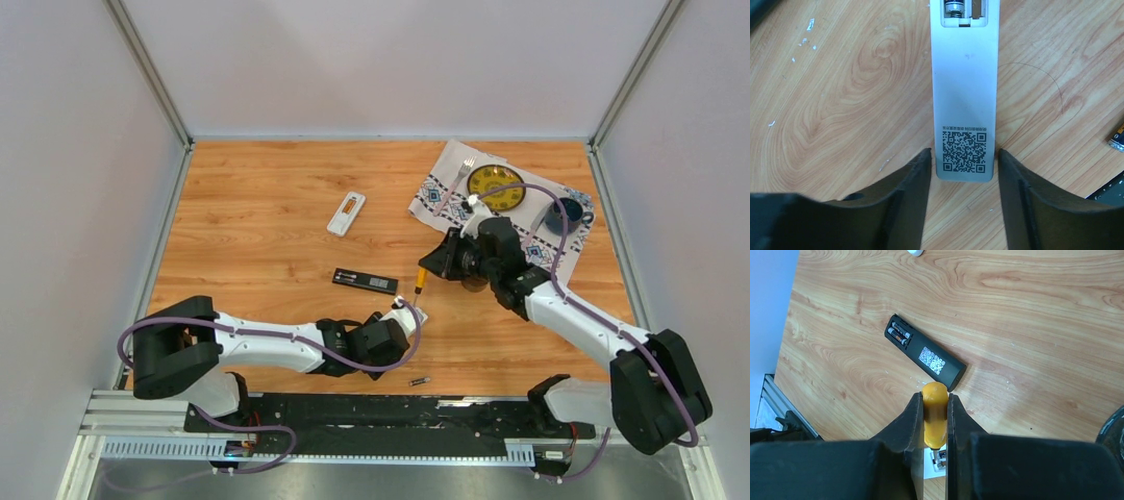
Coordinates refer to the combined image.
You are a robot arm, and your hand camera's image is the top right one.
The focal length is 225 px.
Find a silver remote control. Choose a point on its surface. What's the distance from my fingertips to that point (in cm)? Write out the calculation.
Where the fingertips would meet: pixel (964, 153), depth: about 14.9 cm
Silver remote control: pixel (965, 93), depth: about 12.2 cm
Forward = object depth - fingertip depth = 12.2 - 14.9 = -2.7 cm
Right of the fingertips: about 0.0 cm
Down from the fingertips: about -3.5 cm
Straight-line distance = sqrt(forward^2 + right^2 + down^2) = sqrt((-2.7)^2 + 0.0^2 + (-3.5)^2) = 4.4 cm
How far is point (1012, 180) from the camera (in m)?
0.103
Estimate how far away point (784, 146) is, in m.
0.167
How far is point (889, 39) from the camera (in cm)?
13.9
